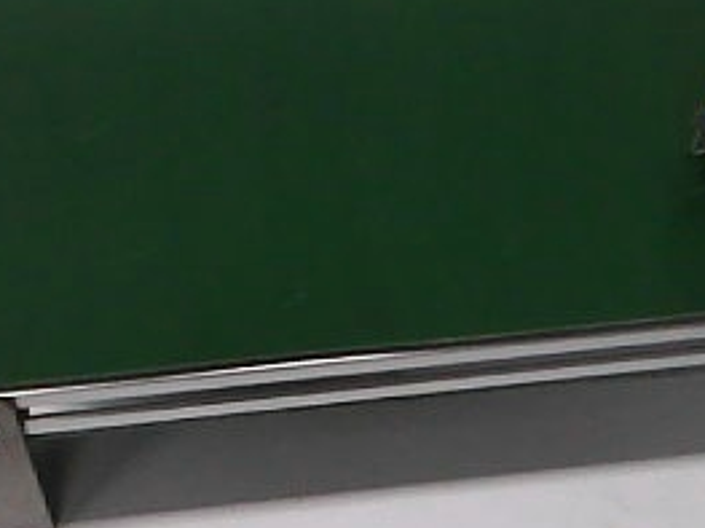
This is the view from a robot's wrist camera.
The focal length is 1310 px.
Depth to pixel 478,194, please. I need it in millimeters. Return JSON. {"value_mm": 357}
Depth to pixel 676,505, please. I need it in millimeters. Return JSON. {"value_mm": 377}
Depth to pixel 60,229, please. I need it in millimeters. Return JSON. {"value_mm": 346}
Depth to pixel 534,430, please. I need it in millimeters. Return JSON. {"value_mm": 392}
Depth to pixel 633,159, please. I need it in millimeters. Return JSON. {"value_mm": 365}
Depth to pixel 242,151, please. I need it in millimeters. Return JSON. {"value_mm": 365}
